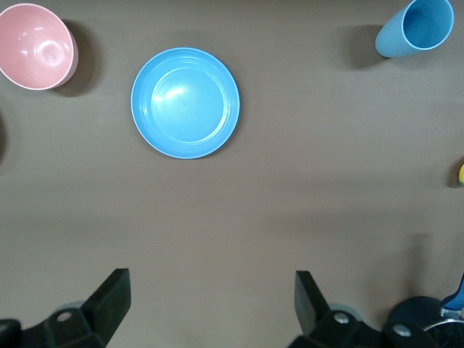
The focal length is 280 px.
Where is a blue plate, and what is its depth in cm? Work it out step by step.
Location: (184, 99)
Edge pixels: (185, 48), (185, 158)
Size in the image = 158 - 48 = 110 px
Real size ≈ 19.8 cm
Depth = focal length × real size / size in the image = 280 × 19.8 / 110 = 50.4 cm
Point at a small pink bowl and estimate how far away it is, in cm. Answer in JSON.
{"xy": [39, 56], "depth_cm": 50.5}
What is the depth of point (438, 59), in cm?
52.1
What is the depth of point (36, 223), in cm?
57.4
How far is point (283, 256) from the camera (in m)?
0.591
